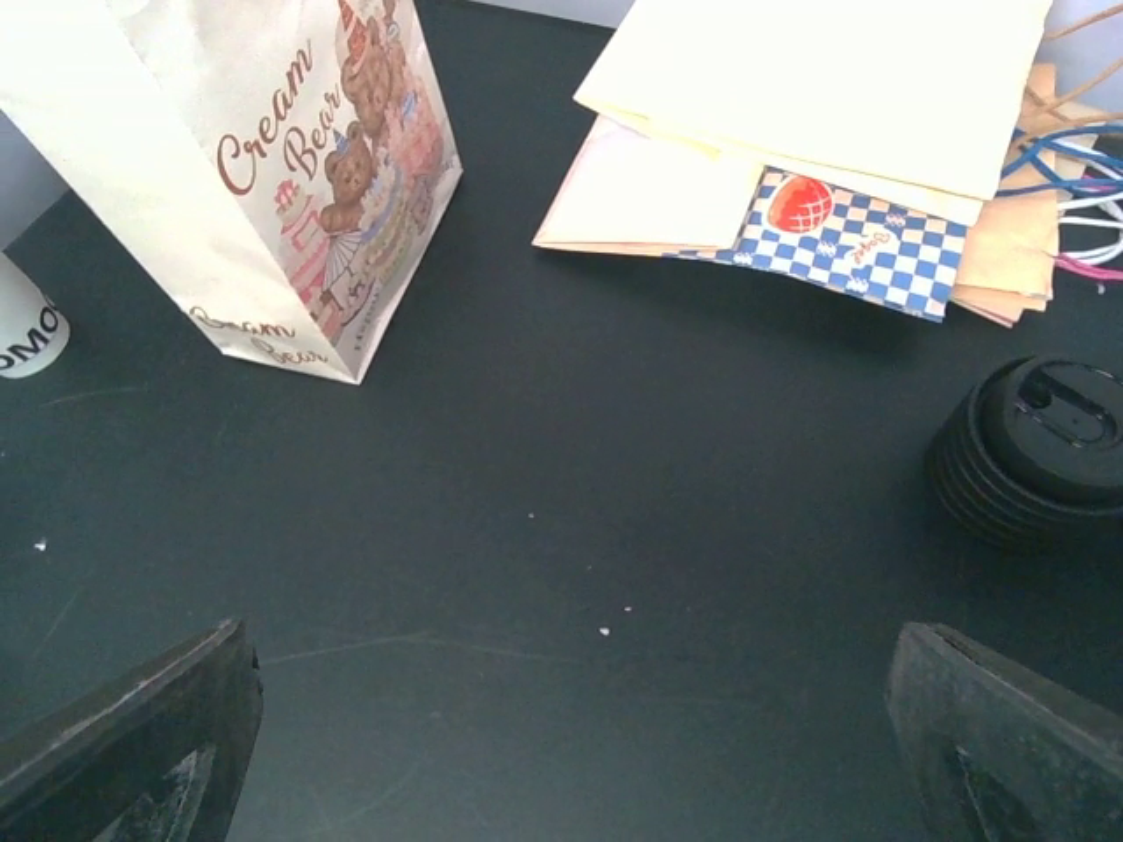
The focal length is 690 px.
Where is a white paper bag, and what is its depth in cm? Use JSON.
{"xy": [264, 148], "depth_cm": 33.1}
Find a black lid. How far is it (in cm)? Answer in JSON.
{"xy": [1050, 420], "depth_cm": 32.3}
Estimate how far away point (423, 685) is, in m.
0.37
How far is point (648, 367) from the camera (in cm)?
44.8
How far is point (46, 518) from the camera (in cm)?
44.8
